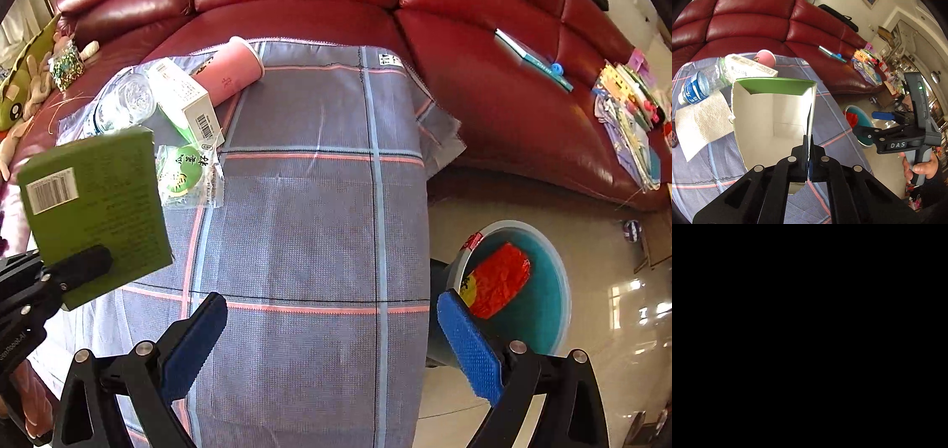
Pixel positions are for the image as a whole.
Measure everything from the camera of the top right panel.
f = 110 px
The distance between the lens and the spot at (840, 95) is 83.7 centimetres.
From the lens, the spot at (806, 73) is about 40.3 centimetres away.
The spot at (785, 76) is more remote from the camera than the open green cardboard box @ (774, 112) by 17.2 centimetres.
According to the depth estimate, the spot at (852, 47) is 123.6 centimetres from the camera.
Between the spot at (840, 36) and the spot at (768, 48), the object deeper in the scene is the spot at (840, 36).
